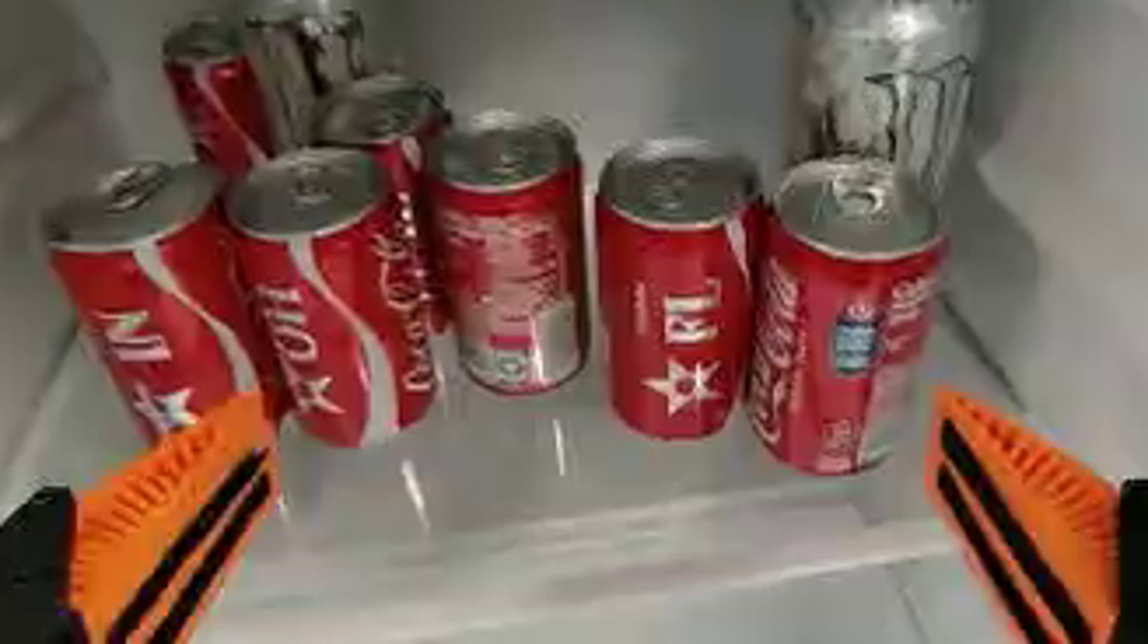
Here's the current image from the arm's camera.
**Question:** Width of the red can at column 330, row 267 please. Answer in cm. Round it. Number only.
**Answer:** 5

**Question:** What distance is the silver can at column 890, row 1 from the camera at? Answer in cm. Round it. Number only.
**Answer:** 27

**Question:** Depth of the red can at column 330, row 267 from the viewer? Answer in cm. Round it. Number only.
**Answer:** 27

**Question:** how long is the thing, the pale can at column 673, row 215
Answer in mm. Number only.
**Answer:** 109

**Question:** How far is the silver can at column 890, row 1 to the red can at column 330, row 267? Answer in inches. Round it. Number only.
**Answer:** 8

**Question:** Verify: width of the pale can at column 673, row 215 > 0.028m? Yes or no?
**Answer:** yes

